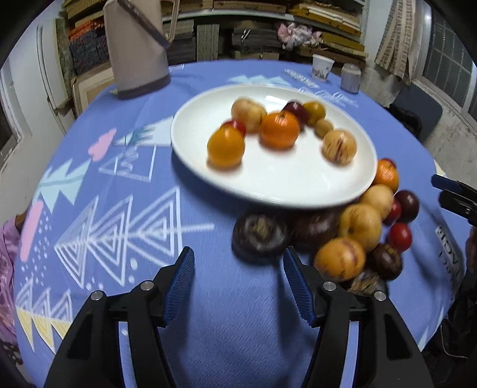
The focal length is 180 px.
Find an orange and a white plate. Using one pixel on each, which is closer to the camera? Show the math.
Orange: at (226, 146), depth: about 16.0 cm
White plate: at (297, 177), depth: about 18.3 cm
Comparison: 16.0 < 18.3
Closer to the camera: orange
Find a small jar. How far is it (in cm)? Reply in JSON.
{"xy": [350, 72], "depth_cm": 36.9}
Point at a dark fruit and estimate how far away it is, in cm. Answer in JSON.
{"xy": [385, 260], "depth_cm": 10.7}
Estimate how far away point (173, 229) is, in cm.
15.2
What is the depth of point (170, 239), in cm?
14.6
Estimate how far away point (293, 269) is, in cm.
10.0
